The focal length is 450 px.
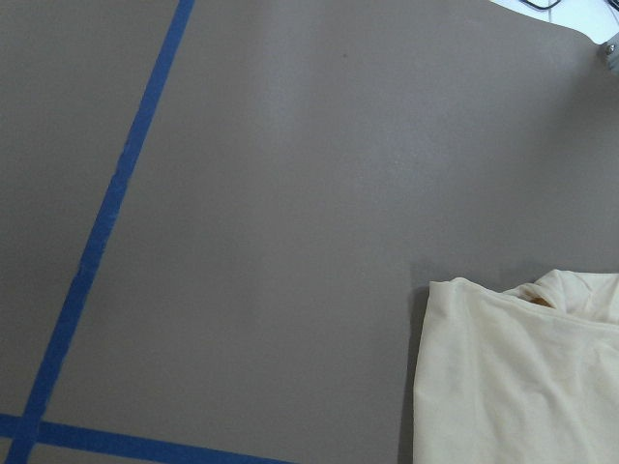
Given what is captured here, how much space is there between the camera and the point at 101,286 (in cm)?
24.3

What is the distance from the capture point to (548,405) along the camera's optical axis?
296 millimetres

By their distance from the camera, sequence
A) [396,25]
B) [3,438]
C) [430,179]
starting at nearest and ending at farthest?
[3,438] < [430,179] < [396,25]

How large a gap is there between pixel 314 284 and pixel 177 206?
9.5 cm

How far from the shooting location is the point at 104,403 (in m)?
0.227

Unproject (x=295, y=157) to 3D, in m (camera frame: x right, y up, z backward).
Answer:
(-0.010, 0.052, -0.300)

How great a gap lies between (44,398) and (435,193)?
0.878ft

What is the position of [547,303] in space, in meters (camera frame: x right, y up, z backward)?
(0.163, -0.047, -0.309)

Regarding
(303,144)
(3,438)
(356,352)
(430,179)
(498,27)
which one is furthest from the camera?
(498,27)

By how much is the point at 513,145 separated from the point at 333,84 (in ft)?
0.502

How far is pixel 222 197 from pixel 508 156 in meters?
0.226

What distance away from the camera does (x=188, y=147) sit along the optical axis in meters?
0.281

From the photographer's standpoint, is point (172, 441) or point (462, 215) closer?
point (172, 441)

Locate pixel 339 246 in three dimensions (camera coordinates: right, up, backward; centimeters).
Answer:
(1.9, -0.7, -29.0)

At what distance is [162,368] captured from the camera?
0.239m

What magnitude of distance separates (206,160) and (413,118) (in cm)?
15.9

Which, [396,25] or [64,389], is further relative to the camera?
[396,25]

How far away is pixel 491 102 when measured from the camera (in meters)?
0.365

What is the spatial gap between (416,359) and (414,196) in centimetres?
11.1

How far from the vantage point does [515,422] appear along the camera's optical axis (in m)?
0.285

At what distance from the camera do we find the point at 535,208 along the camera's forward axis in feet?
1.134

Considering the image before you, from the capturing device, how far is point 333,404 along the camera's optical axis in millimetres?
258

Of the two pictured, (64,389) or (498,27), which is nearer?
(64,389)
